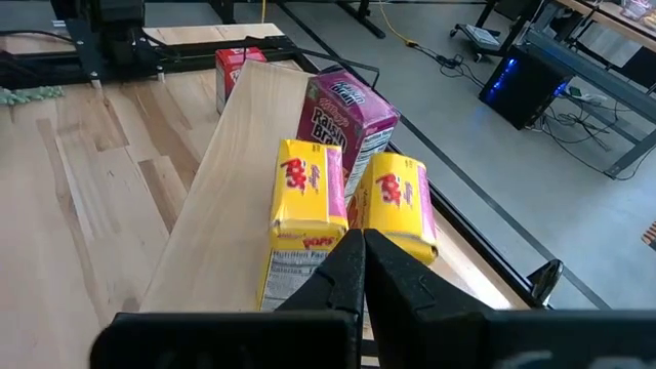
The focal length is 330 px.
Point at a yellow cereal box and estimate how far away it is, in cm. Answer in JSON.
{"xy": [391, 208], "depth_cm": 18.9}
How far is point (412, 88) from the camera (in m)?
2.806
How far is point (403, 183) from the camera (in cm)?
20.3
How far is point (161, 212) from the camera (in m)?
0.457
